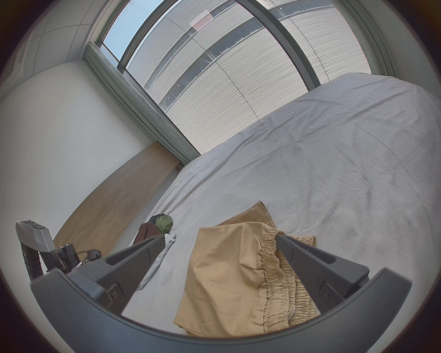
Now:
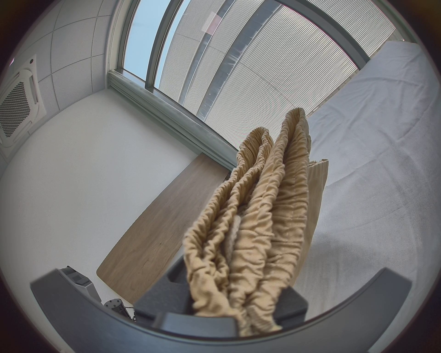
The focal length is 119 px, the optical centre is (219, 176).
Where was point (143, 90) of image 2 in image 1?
[115, 69]
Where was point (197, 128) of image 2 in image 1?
[157, 117]
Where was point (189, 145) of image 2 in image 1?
[145, 131]
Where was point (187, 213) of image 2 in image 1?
[136, 194]
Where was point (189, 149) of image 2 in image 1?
[145, 135]
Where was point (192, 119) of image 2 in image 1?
[153, 107]
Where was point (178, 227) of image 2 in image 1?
[127, 206]
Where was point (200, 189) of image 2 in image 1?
[150, 173]
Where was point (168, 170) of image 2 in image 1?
[122, 152]
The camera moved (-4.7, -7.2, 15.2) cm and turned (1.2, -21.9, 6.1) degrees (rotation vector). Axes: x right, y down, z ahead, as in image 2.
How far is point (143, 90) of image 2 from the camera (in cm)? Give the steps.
Same point in image 1: (115, 69)
Lens distortion: too large to triangulate
Estimated depth ≈ 107.9 cm
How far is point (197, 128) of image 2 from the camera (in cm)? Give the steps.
Same point in image 1: (157, 117)
Lens distortion: too large to triangulate
Estimated depth ≈ 115.6 cm
